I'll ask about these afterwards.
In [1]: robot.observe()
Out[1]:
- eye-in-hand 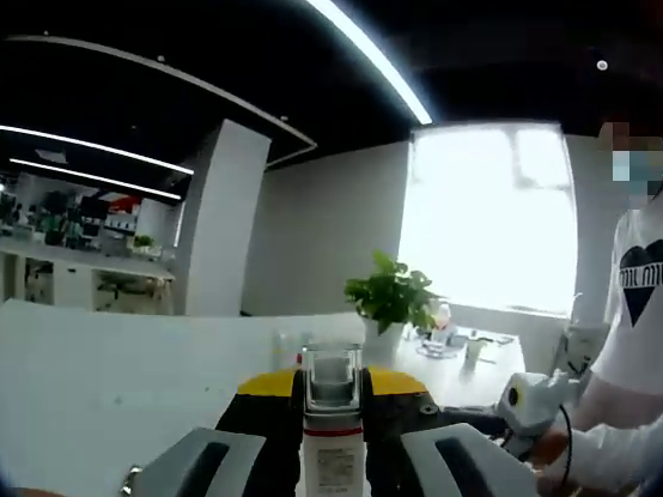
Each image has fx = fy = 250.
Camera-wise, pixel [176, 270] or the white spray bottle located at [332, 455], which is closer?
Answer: white spray bottle located at [332, 455]
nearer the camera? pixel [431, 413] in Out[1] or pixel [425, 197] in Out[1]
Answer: pixel [431, 413] in Out[1]
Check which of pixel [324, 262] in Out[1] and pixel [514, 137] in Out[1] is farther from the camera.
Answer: pixel [324, 262] in Out[1]
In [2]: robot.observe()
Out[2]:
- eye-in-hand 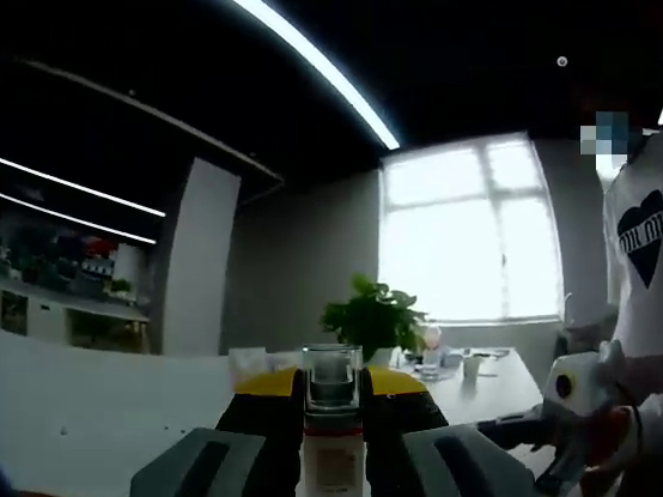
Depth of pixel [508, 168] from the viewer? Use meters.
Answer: 1.86
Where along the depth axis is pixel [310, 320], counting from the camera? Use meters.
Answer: 2.59
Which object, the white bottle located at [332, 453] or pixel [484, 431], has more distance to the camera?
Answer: pixel [484, 431]
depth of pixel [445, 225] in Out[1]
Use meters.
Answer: 2.18
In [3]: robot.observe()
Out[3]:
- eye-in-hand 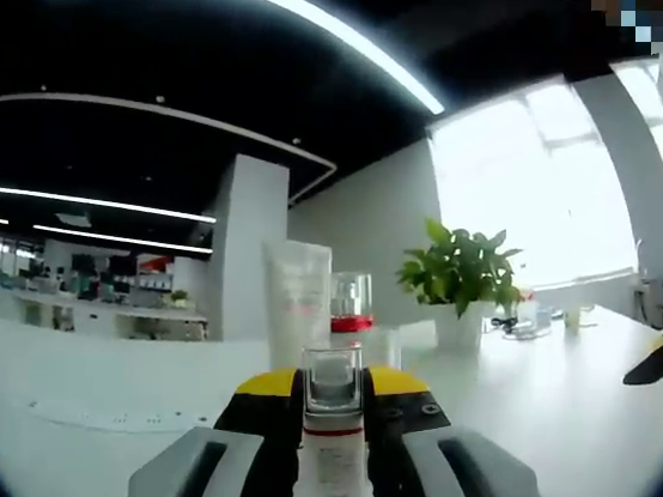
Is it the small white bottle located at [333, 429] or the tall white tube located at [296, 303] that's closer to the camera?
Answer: small white bottle
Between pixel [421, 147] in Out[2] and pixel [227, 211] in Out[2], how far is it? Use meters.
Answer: 2.35
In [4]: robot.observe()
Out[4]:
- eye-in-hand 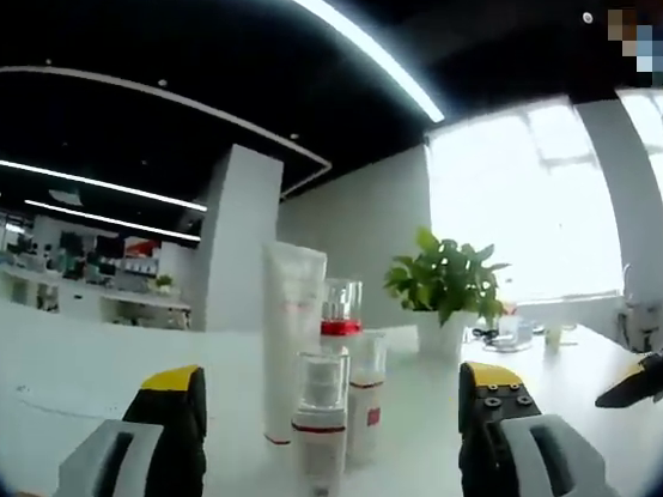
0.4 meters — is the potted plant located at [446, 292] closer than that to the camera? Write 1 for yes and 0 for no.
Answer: 0
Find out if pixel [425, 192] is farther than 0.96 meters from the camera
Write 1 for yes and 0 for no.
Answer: 1
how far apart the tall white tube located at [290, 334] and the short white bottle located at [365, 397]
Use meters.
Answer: 0.08
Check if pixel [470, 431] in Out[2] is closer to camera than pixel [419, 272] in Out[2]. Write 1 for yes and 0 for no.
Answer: 1
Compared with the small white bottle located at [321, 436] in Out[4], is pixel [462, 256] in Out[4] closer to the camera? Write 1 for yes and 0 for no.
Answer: 0
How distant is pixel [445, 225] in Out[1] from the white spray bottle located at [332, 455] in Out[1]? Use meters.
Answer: 2.37
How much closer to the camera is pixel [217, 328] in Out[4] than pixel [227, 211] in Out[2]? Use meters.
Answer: 0.55
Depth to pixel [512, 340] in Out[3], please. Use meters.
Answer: 0.55
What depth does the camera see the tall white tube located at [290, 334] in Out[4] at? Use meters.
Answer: 0.17
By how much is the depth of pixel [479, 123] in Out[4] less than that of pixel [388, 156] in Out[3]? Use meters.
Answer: 0.69
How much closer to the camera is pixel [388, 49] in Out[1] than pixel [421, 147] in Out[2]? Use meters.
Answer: 0.96
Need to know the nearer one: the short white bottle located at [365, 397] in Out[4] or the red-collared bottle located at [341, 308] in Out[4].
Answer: short white bottle
